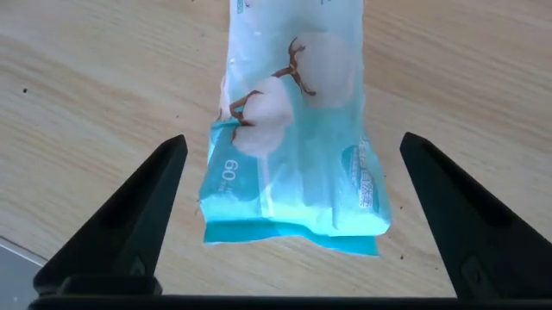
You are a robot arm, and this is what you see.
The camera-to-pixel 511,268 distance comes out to 7 centimetres.
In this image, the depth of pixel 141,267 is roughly 8 centimetres.
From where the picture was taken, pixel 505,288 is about 7 centimetres away.
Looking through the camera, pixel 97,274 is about 6 centimetres away.
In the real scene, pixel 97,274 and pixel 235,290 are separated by 13 centimetres, point to point.
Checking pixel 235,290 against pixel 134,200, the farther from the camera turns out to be pixel 235,290.
